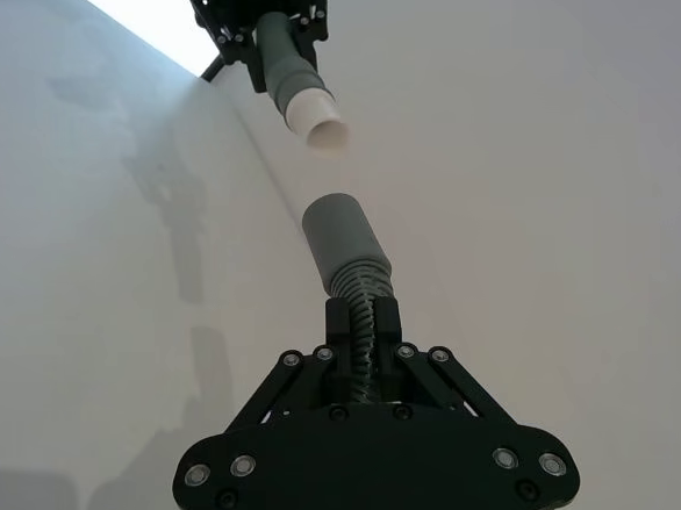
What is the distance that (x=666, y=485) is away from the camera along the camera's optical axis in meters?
0.38

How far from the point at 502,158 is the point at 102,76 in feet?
1.63

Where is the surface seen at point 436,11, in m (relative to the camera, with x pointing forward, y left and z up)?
(0.673, -0.143, 0.364)

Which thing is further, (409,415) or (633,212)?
(633,212)

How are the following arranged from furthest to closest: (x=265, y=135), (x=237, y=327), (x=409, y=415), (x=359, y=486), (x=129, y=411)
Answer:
1. (x=265, y=135)
2. (x=237, y=327)
3. (x=129, y=411)
4. (x=409, y=415)
5. (x=359, y=486)

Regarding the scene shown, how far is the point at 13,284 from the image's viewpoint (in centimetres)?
29.2

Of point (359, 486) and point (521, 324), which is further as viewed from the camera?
point (521, 324)

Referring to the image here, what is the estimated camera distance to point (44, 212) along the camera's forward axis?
0.35 meters

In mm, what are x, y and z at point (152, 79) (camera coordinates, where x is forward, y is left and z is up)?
(645, 267, 250)

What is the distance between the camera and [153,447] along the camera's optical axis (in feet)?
0.92

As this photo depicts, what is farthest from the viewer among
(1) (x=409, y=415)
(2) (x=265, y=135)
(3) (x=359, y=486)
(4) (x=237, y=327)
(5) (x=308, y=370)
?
(2) (x=265, y=135)

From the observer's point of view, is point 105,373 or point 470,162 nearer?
point 105,373

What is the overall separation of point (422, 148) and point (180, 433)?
0.47 metres

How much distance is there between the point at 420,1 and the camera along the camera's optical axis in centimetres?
69.3

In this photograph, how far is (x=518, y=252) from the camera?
1.681 ft

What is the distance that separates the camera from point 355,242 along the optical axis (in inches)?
7.19

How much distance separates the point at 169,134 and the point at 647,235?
1.811ft

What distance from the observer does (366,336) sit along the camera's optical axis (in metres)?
0.16

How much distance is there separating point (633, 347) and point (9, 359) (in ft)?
1.63

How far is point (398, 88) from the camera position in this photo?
67.7 centimetres

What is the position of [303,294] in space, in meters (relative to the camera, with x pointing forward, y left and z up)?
(0.514, 0.041, -0.044)

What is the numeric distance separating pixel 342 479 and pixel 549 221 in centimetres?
48.2

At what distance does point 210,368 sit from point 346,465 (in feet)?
0.89
